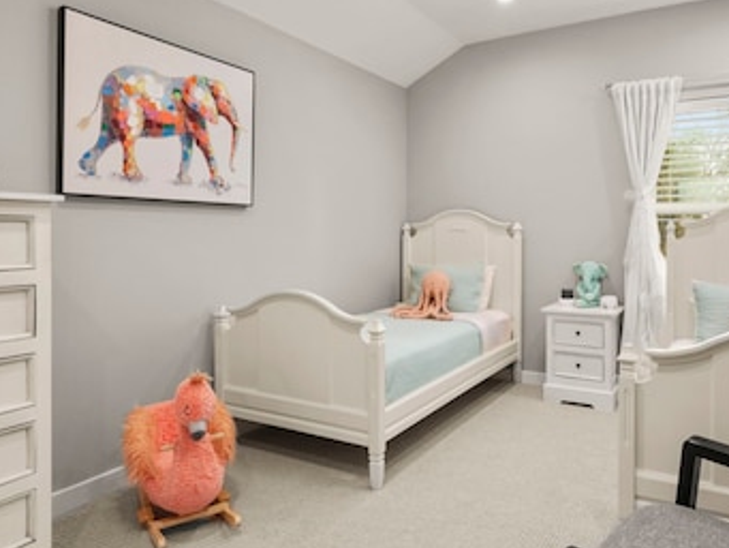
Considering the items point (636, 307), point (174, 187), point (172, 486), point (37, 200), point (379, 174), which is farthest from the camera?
point (379, 174)

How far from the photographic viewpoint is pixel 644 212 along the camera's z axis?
11.9 ft

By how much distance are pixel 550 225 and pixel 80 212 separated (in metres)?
3.03

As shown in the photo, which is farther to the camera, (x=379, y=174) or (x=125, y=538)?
(x=379, y=174)

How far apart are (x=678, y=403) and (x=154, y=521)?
6.59 feet

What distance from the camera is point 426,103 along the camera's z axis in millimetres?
4655

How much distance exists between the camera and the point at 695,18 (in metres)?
3.45

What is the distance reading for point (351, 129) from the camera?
4153 mm

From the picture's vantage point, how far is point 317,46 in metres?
3.80

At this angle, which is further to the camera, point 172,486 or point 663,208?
point 663,208

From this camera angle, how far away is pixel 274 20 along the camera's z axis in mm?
3440

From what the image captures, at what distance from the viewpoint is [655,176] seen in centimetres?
358

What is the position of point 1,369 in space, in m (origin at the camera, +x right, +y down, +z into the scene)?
(-1.13, 0.29, 1.99)

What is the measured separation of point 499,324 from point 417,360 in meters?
1.18

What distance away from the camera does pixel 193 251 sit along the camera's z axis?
3111mm

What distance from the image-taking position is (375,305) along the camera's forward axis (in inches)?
177

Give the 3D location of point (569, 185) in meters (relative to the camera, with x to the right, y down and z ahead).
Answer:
(1.54, -0.67, 4.02)

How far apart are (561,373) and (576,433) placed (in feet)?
2.13

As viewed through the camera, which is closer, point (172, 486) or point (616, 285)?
point (172, 486)

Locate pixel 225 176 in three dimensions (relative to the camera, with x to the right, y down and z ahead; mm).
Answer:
(-740, -547, 3212)

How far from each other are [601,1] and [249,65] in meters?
2.34

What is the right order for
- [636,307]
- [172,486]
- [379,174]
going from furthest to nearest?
[379,174] → [636,307] → [172,486]

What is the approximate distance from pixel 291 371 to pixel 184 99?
1476 mm
